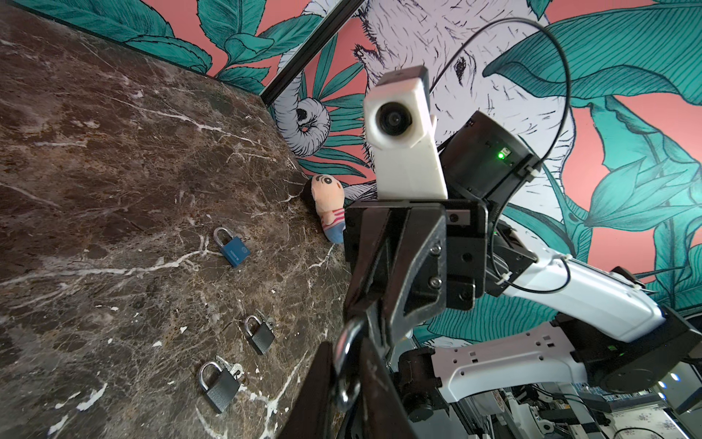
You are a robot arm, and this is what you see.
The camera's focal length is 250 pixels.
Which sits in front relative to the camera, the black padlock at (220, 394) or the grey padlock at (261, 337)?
The black padlock.
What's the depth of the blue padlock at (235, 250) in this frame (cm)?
39 centimetres or so.
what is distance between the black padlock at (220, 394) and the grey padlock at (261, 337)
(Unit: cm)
About 8 centimetres apart.
